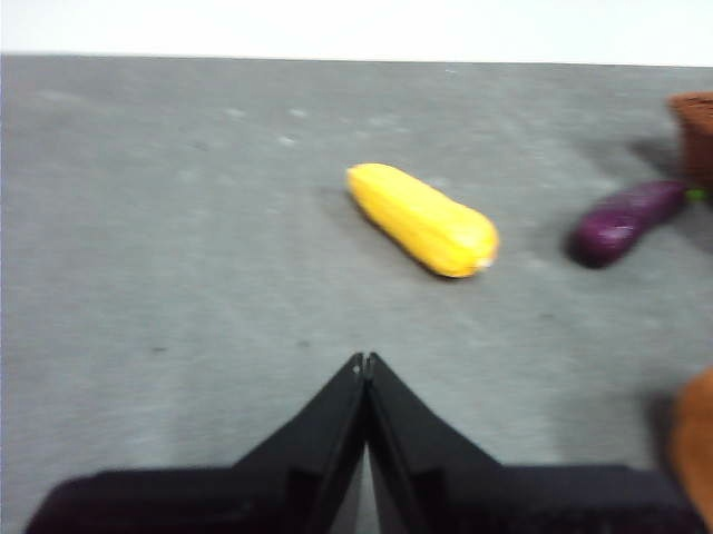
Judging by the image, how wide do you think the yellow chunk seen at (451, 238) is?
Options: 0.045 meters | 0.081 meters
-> 0.045 meters
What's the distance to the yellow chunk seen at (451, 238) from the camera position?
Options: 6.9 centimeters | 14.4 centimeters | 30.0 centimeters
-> 30.0 centimeters
